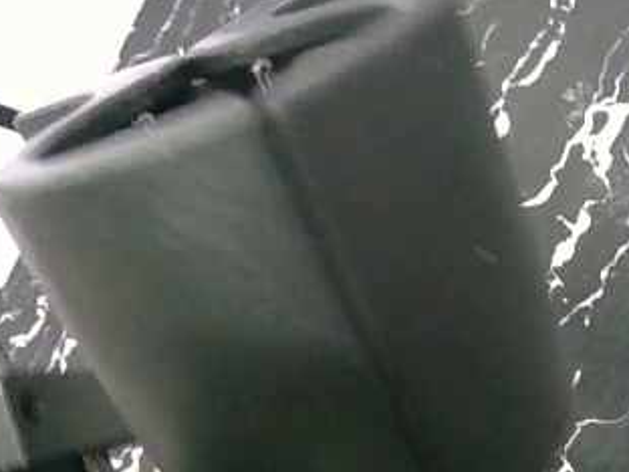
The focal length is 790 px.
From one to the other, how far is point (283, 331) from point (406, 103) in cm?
2.2

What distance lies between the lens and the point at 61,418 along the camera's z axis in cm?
19.2

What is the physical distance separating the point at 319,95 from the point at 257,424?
2.9 centimetres

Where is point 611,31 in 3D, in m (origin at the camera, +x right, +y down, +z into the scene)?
(0.143, -0.098, 0.383)

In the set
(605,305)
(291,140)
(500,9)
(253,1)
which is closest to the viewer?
(291,140)

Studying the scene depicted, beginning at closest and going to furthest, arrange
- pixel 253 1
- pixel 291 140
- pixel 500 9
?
pixel 291 140 < pixel 500 9 < pixel 253 1

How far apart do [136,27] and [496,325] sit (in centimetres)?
61.7

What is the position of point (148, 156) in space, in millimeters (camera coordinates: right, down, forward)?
(-13, -6, 64)

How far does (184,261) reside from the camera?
2.60 inches

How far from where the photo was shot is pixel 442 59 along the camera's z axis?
0.072 meters

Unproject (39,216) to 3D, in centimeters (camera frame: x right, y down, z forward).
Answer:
(-2.3, -0.1, 6.9)

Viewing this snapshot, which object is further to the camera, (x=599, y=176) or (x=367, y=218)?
(x=599, y=176)

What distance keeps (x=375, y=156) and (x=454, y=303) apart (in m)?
0.016

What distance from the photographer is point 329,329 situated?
6.6 centimetres

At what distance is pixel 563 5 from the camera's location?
0.404 meters

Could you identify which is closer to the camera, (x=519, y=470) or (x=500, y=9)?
(x=519, y=470)

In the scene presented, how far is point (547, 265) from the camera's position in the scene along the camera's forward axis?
1.240ft

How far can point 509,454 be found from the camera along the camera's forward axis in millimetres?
78

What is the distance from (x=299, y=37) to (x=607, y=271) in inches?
12.16

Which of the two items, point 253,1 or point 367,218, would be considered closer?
point 367,218

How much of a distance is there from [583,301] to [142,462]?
32.9 centimetres

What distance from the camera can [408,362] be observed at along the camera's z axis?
0.227 ft

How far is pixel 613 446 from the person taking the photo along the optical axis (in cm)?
33.7
